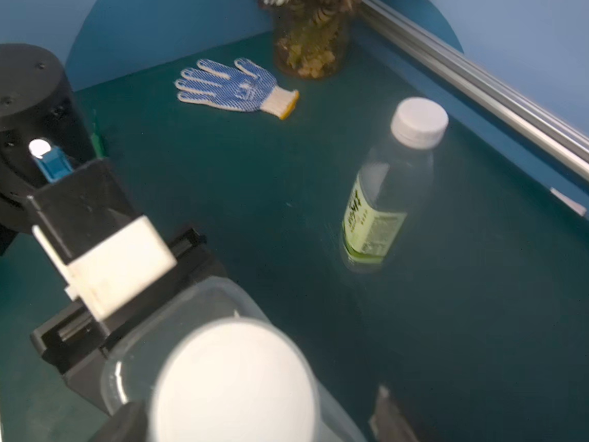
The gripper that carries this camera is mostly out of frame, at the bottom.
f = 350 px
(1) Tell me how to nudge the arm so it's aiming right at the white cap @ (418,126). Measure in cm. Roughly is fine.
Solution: Right 12 cm, up 3 cm.
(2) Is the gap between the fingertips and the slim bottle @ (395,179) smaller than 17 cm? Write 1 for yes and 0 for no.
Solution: 0
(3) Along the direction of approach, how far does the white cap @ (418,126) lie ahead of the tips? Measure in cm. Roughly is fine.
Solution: 22 cm.
